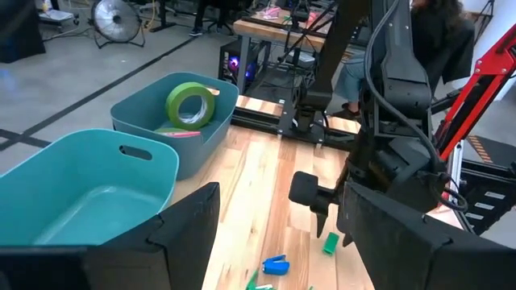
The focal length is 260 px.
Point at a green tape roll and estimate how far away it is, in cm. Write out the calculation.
Position in the image: (190, 89)
Edges: (165, 106), (214, 106)
Apparent size = 214 - 165 = 49 px
Real size: about 11.9 cm
Depth = focal length * real size / apparent size = 260 * 11.9 / 49 = 63.1 cm
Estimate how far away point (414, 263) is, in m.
0.07
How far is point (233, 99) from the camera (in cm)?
64.4
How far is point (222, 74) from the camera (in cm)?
247.9
